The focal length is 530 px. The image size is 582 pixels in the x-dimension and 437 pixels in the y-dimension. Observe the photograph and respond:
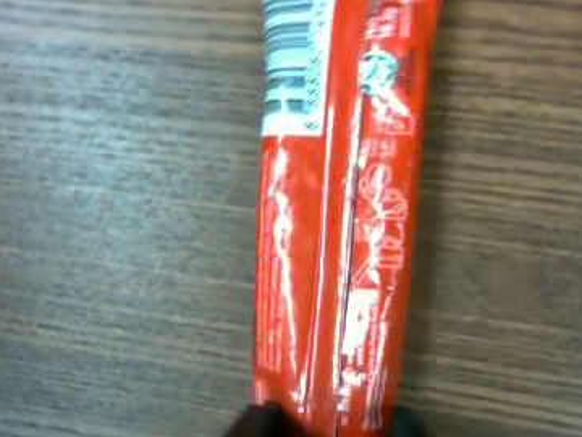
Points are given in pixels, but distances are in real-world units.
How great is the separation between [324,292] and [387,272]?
11 mm

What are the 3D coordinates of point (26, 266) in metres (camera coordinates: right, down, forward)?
(-0.056, 0.010, 0.115)

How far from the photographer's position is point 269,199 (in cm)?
9.3

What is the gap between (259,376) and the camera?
0.305ft

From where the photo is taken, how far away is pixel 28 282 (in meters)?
0.12

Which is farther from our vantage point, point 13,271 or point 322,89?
point 13,271

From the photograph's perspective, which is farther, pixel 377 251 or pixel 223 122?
pixel 223 122

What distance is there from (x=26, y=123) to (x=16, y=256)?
29mm

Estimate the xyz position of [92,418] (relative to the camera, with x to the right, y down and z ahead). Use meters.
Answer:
(-0.041, 0.042, 0.110)

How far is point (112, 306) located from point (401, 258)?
6.2 cm

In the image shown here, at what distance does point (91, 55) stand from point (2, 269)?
1.95 inches

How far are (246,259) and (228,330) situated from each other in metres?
0.01

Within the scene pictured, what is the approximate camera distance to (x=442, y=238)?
0.10 m

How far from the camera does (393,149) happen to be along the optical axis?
0.09 m

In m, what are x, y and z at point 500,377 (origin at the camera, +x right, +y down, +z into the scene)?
(0.040, 0.030, 0.096)

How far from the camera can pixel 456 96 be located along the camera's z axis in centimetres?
10.2

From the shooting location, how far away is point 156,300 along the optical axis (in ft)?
0.36

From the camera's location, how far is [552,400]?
3.71 inches

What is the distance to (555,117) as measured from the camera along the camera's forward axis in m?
0.10

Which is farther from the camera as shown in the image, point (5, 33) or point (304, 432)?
point (5, 33)

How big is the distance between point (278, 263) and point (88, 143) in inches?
2.07
